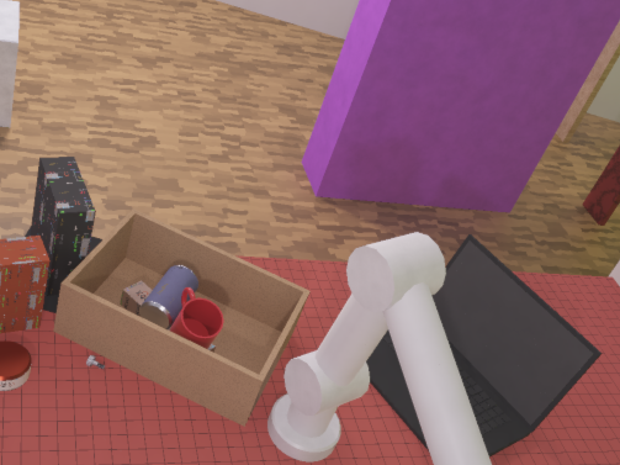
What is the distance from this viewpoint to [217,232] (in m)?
2.836

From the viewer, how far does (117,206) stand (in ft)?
9.121

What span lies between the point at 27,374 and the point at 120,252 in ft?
1.101

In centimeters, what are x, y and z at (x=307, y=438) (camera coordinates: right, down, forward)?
(-0.5, 34.7, 139.4)

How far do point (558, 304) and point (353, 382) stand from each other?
82.8 centimetres

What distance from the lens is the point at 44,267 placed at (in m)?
1.348

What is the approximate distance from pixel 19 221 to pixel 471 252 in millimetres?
1539

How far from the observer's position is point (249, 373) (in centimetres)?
134.9

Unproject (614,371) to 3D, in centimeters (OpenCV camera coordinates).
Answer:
(66.0, 30.3, 184.3)

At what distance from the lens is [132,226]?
1.592 meters

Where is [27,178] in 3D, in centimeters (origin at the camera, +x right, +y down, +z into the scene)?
(-96.6, -18.5, 275.1)

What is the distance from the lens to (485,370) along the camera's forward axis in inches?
65.68

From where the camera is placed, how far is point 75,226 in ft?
4.658

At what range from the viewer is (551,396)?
5.178 ft

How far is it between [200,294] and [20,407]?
1.438 ft

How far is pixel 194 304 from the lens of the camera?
4.687 ft
